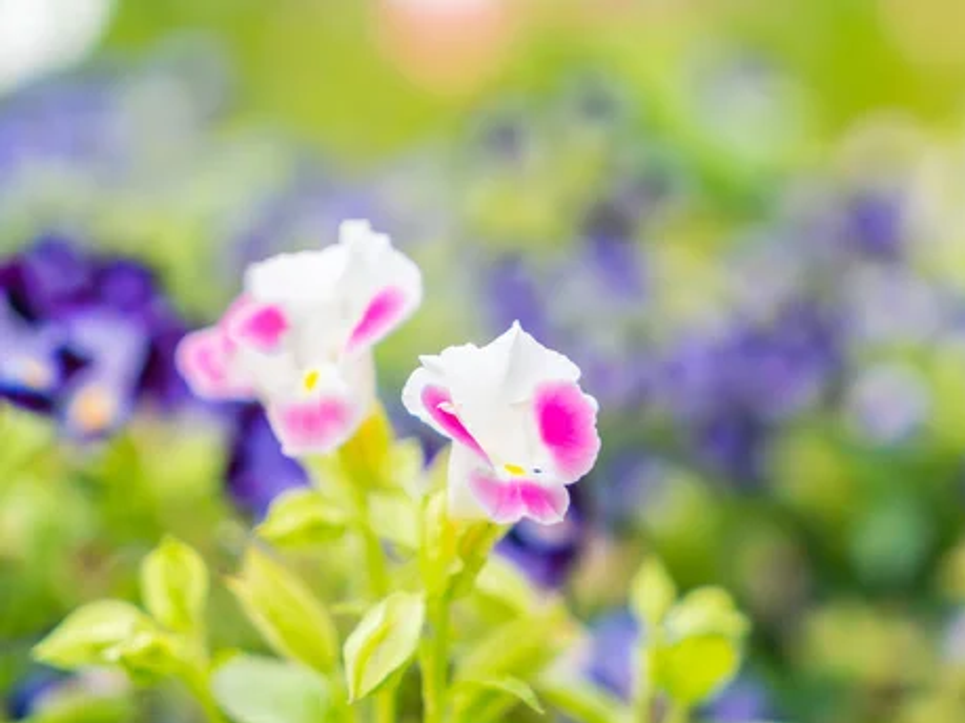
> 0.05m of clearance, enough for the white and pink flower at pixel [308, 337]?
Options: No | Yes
Yes
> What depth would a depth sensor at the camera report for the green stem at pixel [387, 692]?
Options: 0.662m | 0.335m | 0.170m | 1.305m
0.335m
